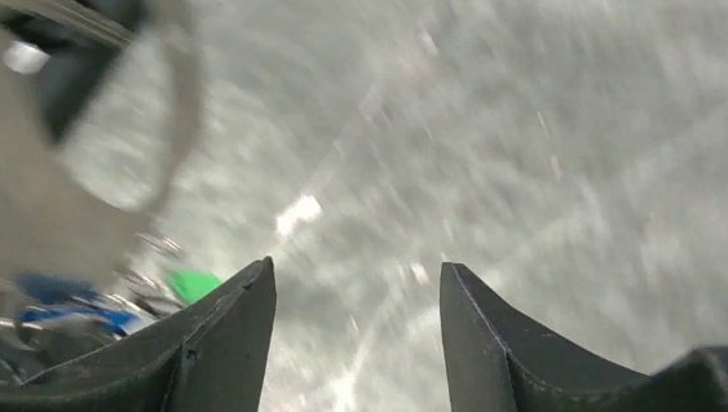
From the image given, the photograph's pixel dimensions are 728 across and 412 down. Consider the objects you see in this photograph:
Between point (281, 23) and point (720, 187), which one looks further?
point (281, 23)

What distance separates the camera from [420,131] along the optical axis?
33.2cm

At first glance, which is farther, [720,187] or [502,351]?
[720,187]

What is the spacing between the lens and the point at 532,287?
11.43 inches

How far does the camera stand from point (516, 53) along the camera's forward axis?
0.328 m

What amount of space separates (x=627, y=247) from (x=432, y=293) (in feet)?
0.340

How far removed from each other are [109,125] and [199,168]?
86mm

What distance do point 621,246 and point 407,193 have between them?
0.385 ft

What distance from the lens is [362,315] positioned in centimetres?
31.2

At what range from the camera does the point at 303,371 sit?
314mm

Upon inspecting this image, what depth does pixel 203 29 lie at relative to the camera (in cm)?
40.0

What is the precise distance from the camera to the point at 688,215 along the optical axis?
278mm

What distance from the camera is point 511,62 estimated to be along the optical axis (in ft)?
1.074

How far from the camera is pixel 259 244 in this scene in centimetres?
34.2

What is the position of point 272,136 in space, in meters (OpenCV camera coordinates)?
(-0.058, -0.045, 0.360)

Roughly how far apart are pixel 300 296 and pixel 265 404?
63mm

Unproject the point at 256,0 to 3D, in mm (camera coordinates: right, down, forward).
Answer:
(-75, -144, 394)

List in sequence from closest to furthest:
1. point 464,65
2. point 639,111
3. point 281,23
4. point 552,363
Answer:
point 552,363
point 639,111
point 464,65
point 281,23

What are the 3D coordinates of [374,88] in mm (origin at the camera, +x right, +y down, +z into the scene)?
(7, -73, 348)

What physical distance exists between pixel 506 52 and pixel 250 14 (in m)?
0.180

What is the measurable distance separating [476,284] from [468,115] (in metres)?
0.222

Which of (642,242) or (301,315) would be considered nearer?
(642,242)

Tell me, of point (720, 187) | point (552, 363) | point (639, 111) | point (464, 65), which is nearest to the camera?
point (552, 363)
